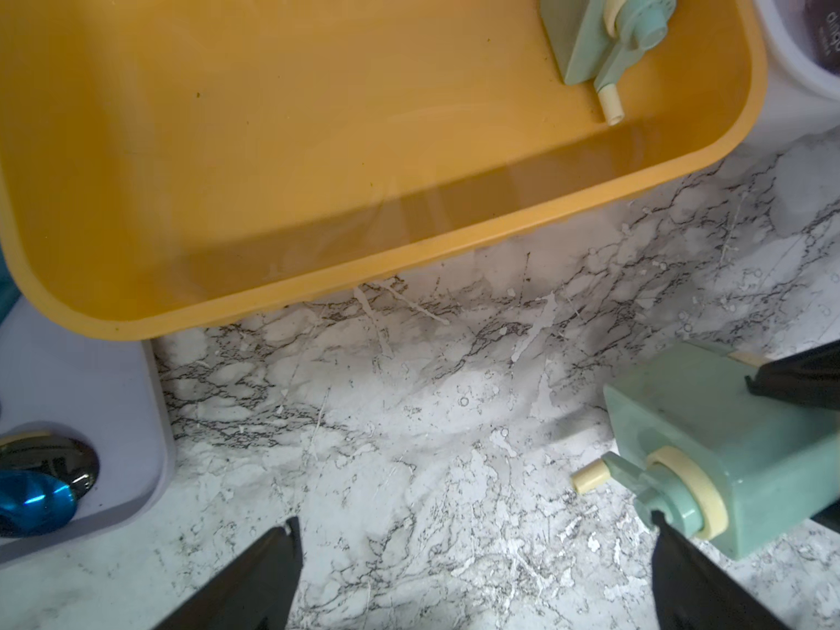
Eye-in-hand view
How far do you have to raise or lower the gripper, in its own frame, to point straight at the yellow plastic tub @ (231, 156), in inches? For the arm to point straight at the yellow plastic tub @ (231, 156), its up/down shift in the tool frame is 3.1 inches up.
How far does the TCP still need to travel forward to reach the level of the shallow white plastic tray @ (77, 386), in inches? 4.5 inches.
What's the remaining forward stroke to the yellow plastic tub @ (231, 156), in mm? Around 184 millimeters forward.
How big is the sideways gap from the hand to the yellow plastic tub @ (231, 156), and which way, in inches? It's 5.6 inches left.
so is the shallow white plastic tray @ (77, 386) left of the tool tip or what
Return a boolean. true
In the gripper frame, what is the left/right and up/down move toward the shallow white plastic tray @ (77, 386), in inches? Move the gripper 8.8 inches left and 1.2 inches down.
